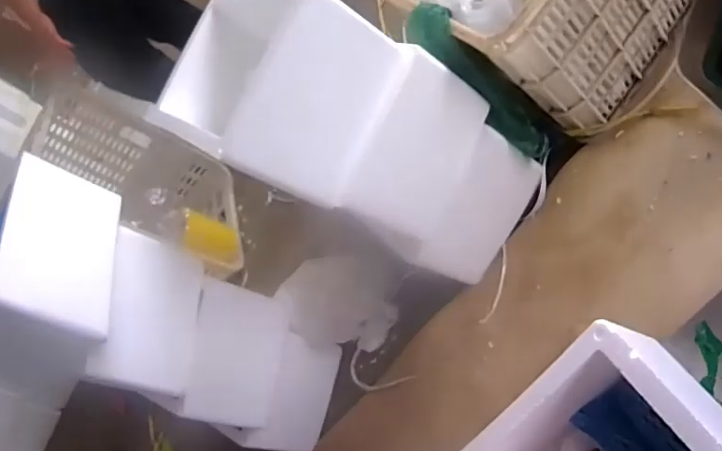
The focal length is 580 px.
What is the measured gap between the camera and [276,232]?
1.51m

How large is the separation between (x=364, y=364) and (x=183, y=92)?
1.851 ft

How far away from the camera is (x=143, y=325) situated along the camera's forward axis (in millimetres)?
809

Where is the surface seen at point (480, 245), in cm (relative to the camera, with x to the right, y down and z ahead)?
(18.2, 3.3, 87.1)

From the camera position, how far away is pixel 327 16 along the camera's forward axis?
0.62 m

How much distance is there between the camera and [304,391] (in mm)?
992

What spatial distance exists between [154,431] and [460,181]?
1148mm

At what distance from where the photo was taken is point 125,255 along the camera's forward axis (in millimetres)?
796

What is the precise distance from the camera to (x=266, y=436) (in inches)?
37.85

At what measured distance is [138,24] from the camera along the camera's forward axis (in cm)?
130.3

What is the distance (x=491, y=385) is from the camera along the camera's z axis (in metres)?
0.81

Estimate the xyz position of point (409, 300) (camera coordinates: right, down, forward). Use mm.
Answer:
(81, 130, 981)

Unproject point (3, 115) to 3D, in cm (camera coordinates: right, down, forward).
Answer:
(-112.2, -28.6, 151.5)

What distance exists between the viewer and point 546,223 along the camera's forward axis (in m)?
0.86
